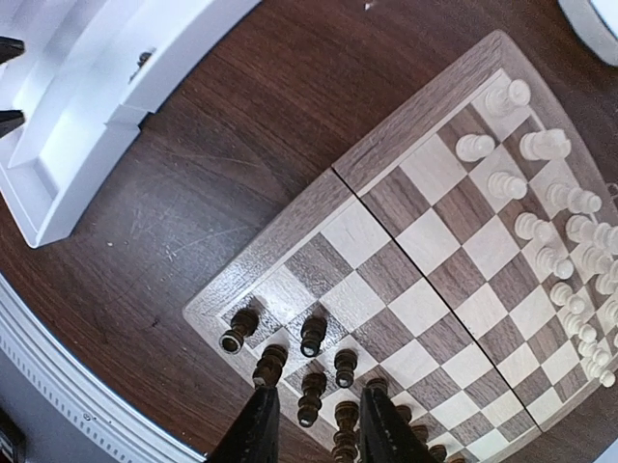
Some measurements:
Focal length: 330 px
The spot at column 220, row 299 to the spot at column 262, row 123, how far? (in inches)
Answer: About 4.7 inches apart.
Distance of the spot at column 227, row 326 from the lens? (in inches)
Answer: 8.2 inches from the camera.
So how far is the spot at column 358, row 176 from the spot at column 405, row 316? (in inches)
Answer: Just about 3.6 inches.
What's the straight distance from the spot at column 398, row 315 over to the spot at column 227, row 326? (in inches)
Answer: Estimated: 4.4 inches.
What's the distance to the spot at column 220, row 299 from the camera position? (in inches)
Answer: About 8.1 inches from the camera.
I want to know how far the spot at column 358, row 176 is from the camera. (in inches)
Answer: 7.1 inches or so.
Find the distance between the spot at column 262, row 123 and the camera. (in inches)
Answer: Around 8.1 inches.
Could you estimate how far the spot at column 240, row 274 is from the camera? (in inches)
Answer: Depth: 7.9 inches.
